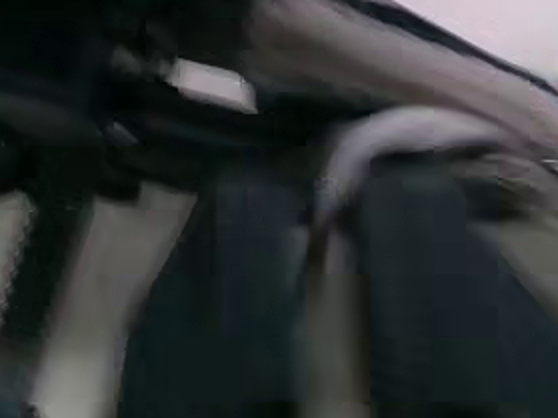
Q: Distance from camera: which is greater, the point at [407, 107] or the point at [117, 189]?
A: The point at [117, 189]
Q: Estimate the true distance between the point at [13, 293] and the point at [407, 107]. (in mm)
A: 62mm
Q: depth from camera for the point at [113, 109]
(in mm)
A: 107mm
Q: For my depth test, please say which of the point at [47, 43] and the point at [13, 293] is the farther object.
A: The point at [13, 293]
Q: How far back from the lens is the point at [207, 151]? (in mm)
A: 112mm
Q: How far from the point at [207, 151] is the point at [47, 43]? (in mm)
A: 29mm
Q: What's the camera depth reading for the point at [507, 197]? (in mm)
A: 93mm
